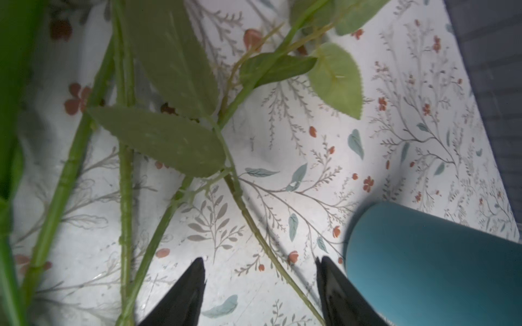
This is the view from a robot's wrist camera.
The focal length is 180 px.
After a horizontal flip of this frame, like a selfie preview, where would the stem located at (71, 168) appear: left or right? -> Right
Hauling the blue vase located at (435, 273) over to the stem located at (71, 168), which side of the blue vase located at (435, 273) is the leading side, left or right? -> Left
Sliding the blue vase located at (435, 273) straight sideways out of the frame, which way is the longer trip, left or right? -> Left
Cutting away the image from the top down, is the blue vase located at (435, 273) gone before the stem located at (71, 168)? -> No
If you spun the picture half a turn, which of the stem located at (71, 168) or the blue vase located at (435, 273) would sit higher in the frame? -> The blue vase
